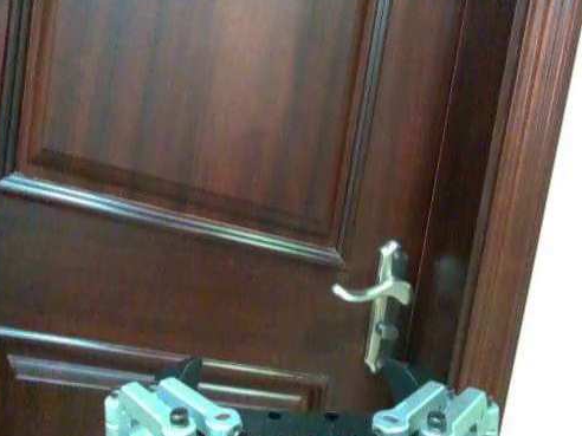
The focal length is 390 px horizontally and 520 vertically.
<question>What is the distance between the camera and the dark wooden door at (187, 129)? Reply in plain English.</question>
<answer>Maybe 50.2 cm.</answer>
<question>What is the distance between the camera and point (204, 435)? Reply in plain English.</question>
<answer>Maybe 14.7 cm.</answer>
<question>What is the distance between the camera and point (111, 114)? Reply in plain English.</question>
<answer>Maybe 48.1 cm.</answer>
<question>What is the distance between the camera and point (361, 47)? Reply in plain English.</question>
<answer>Maybe 54.9 cm.</answer>
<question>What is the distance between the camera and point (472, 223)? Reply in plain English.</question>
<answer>Maybe 51.4 cm.</answer>
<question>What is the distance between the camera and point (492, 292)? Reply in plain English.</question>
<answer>Maybe 49.0 cm.</answer>
